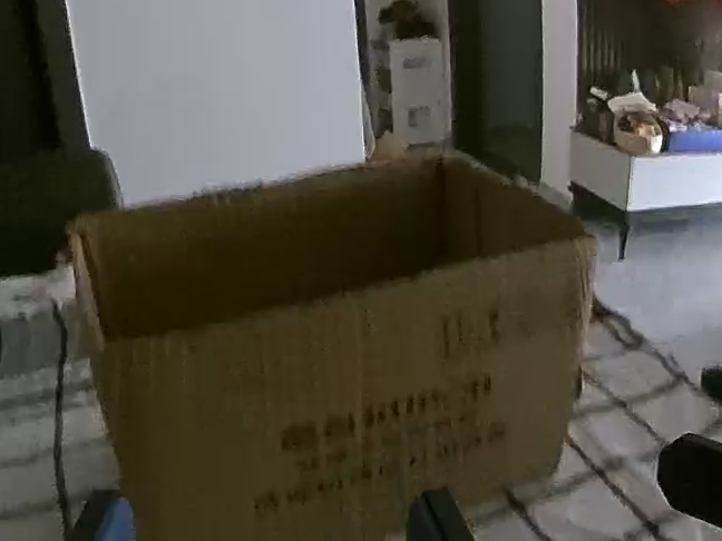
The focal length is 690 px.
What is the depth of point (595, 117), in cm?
220.0
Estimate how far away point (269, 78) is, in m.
1.380
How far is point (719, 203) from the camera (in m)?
2.145
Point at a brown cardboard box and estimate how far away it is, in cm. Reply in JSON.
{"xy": [318, 351], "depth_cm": 26.6}
